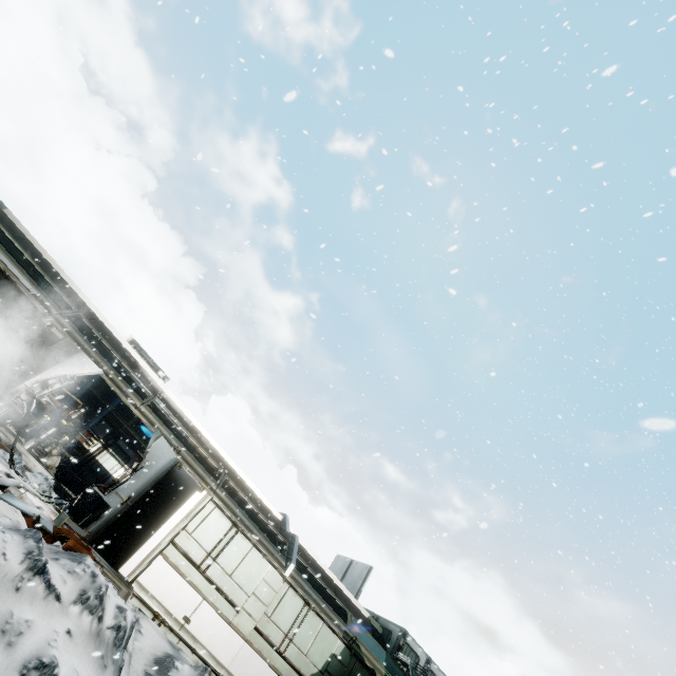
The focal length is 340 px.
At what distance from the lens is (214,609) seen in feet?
31.5

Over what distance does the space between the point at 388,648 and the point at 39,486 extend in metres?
14.9

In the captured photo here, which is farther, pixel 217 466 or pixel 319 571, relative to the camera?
pixel 319 571

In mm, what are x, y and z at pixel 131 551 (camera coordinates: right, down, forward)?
(-5546, 5745, 9078)

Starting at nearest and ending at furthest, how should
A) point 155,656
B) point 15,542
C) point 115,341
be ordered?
point 15,542
point 155,656
point 115,341

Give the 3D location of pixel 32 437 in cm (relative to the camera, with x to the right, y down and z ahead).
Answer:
(-1340, 437, 1481)

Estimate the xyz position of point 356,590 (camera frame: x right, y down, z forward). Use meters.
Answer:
(1.00, 13.64, 18.22)

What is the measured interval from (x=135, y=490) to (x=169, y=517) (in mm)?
1296

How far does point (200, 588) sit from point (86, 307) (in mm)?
10188

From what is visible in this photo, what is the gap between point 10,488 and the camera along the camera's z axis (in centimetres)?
701

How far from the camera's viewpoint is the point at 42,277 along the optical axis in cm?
1116

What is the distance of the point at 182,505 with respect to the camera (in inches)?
395

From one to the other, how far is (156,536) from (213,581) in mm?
2129

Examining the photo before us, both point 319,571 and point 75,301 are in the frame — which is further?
point 319,571

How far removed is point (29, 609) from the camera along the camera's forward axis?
4930 mm

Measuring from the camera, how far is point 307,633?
10758 millimetres

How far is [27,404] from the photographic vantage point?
589 inches

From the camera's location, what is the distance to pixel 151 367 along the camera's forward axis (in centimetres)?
1573

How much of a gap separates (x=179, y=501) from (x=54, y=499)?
3.00 metres

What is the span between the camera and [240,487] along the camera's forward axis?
13.2 m

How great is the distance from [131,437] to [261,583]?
951 centimetres

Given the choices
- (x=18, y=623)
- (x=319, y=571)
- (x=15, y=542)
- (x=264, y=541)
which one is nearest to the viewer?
(x=18, y=623)
